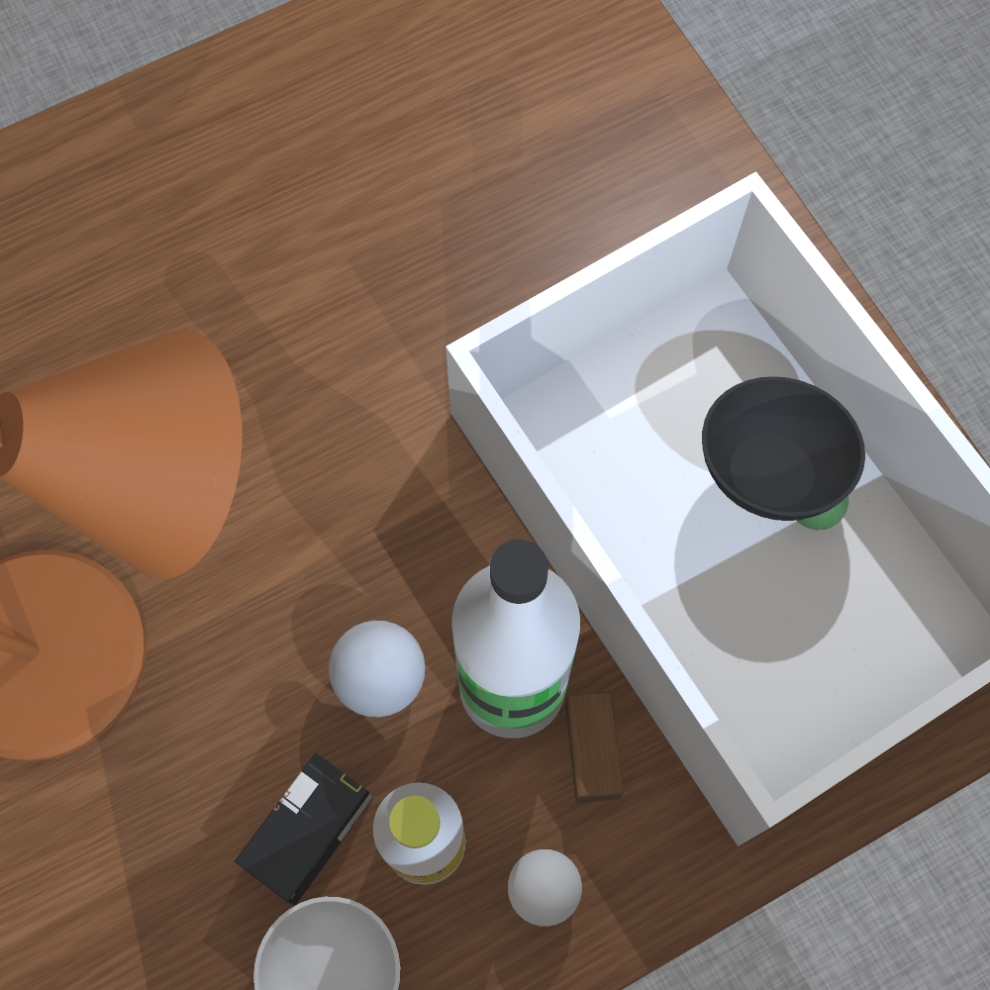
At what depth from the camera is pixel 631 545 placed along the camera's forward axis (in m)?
1.041

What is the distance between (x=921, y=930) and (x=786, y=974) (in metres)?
0.188

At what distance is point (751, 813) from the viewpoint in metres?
0.882

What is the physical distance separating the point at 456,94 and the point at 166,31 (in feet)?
4.323

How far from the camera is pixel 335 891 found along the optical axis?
96.3 cm

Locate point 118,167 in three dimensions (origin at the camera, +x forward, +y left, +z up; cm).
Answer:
(115.0, 30.7, 26.7)

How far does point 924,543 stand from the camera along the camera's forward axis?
1.041 m

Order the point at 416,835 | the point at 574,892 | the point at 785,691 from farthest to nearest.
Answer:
the point at 785,691 → the point at 574,892 → the point at 416,835

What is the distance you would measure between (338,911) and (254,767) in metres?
0.117

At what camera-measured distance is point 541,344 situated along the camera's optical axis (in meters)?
1.028

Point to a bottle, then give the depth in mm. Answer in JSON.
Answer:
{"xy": [515, 642], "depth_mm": 790}

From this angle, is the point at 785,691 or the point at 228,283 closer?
the point at 785,691

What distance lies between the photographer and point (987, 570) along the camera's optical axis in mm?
990

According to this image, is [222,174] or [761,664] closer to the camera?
[761,664]

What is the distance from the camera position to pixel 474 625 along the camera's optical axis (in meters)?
0.804

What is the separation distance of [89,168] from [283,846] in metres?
0.576

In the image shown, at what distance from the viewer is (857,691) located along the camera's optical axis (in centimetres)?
100.5

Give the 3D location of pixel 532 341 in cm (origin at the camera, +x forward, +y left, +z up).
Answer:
(101.3, -2.7, 11.1)
